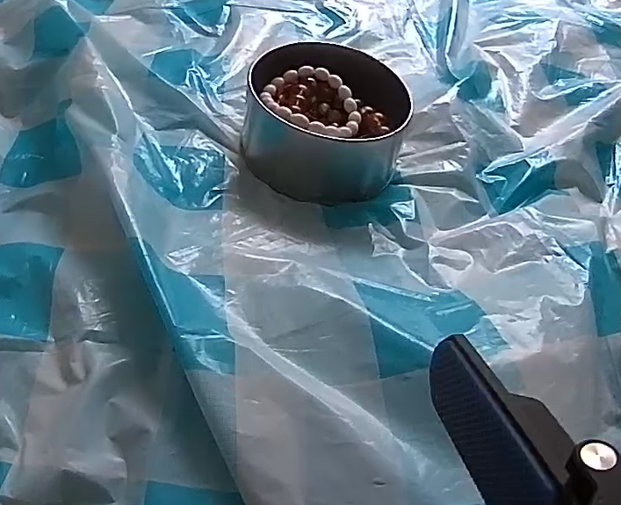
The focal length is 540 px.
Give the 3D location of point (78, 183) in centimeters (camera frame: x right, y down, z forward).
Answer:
(-12.0, -3.5, 26.2)

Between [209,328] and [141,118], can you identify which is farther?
[141,118]

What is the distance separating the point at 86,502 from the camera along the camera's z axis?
166mm

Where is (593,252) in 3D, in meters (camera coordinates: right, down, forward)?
(0.155, 0.004, 0.268)

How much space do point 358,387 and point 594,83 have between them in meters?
0.364

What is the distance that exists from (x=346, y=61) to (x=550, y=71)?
0.672ft

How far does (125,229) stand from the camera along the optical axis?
8.59 inches

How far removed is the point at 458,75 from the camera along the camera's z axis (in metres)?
0.398

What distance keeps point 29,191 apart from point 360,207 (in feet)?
0.608

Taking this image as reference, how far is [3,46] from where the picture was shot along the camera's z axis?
336mm

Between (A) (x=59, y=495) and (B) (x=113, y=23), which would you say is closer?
(A) (x=59, y=495)

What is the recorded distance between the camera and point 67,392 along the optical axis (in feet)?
0.625

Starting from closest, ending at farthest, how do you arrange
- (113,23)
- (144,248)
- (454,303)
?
(144,248)
(454,303)
(113,23)

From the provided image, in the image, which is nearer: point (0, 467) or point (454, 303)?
point (0, 467)

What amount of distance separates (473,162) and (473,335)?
0.498ft

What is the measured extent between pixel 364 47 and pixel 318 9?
0.230ft

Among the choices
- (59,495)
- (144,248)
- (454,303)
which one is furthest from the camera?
(454,303)

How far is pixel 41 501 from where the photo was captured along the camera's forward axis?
0.164 meters

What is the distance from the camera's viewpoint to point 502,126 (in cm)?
36.9

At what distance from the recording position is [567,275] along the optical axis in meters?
0.250

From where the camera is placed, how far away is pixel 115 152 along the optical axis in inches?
9.93

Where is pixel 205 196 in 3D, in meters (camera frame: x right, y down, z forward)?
(-0.055, -0.030, 0.281)

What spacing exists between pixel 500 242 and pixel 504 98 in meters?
0.170
